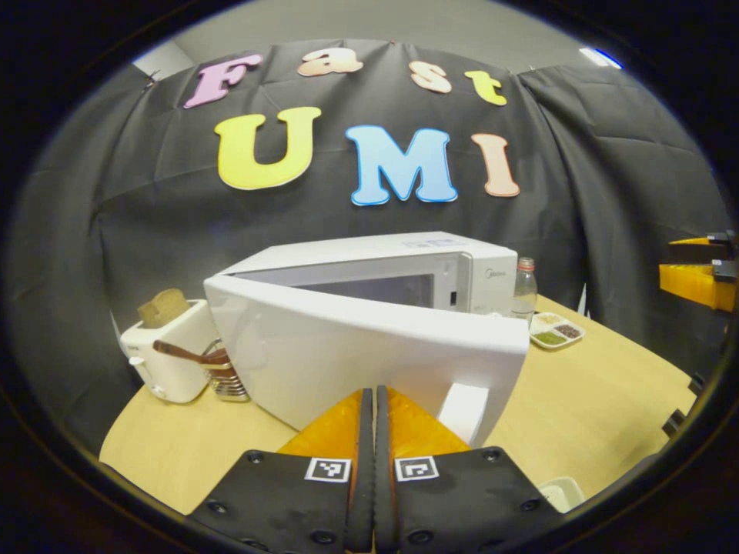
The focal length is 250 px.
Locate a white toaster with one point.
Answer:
[168, 358]

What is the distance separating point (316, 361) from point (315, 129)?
0.807 meters

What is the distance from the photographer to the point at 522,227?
816 millimetres

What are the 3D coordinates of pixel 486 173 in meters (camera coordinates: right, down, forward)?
(0.441, -0.450, 0.782)

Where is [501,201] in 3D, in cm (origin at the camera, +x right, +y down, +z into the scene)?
(50.0, -32.7, 79.8)

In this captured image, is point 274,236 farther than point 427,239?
Yes

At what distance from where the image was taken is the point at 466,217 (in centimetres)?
80.4

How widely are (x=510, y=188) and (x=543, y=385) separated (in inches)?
31.98

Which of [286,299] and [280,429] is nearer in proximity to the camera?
[286,299]

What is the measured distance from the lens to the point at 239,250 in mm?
678

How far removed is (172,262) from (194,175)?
330 mm

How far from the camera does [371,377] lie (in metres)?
0.156

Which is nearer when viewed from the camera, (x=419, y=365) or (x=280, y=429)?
(x=419, y=365)

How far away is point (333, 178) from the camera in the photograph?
2.328 feet

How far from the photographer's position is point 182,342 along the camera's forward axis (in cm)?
35.7

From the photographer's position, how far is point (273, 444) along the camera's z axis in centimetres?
27.4

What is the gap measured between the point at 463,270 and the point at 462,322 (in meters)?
0.210

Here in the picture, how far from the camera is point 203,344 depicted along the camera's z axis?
1.420 feet
